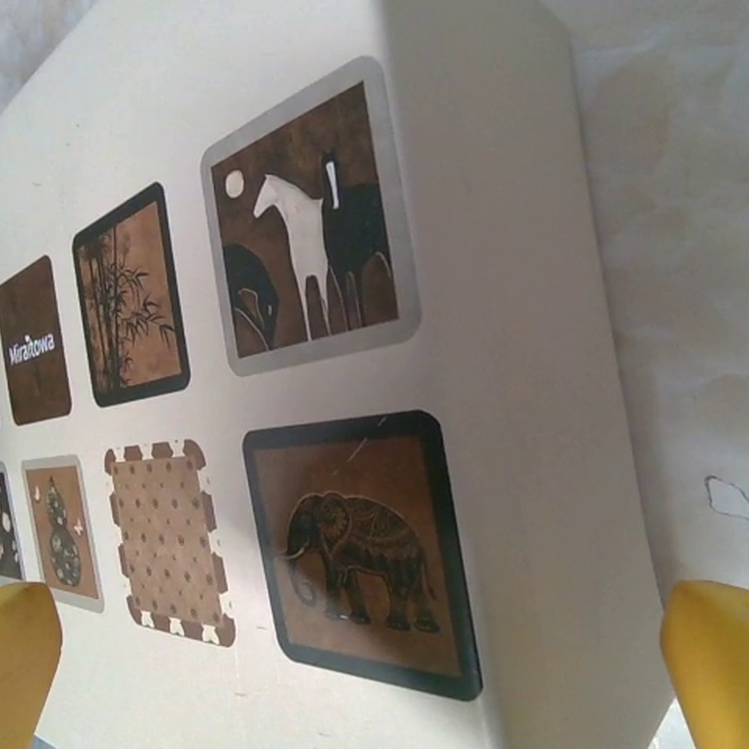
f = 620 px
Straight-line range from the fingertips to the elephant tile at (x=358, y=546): 0.012 m.
